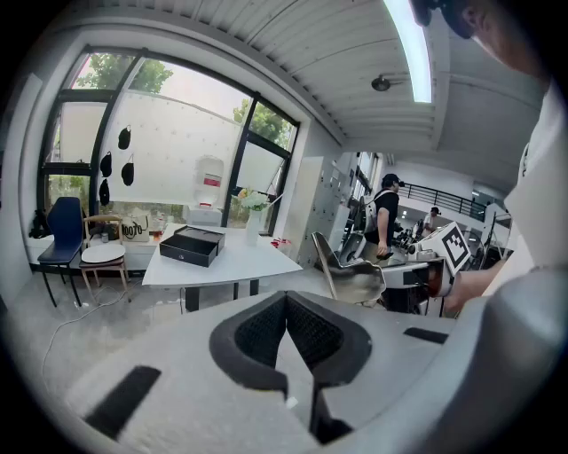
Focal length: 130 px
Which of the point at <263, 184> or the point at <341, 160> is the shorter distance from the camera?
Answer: The point at <263, 184>
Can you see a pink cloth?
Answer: No
